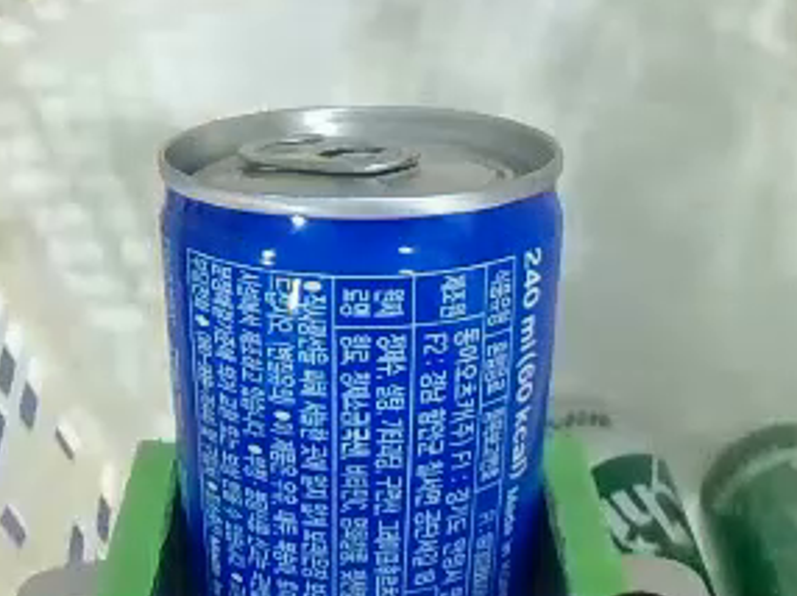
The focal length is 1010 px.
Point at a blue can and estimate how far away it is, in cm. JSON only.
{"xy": [363, 469], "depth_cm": 10.9}
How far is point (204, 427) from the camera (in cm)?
11.8
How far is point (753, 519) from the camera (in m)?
0.24
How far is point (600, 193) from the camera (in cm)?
25.8
